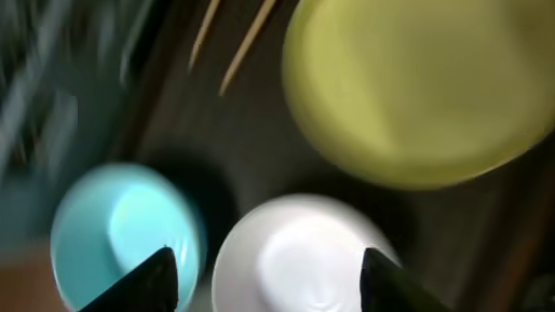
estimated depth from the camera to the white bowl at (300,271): 27.0 cm
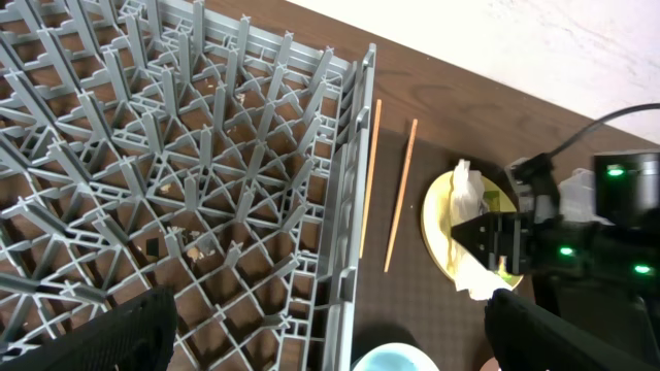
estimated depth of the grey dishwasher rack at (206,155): 36.4 cm
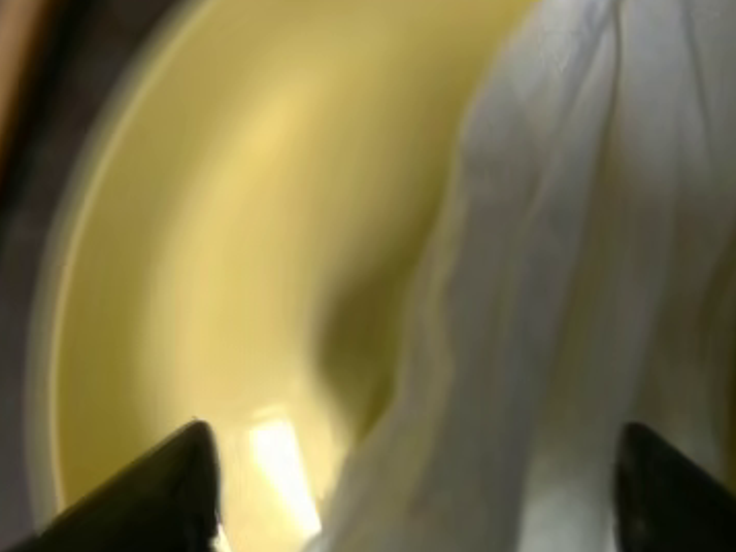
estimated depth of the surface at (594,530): 9.9 cm
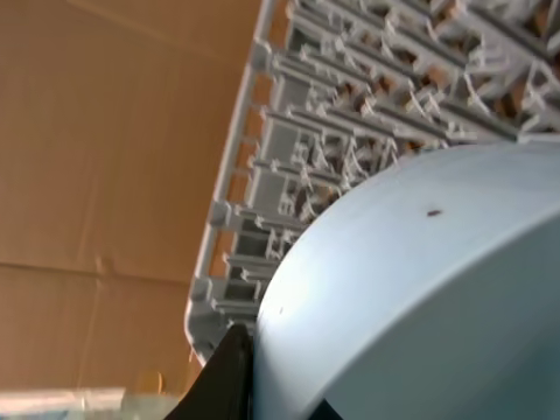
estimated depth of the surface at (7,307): 51.8 cm
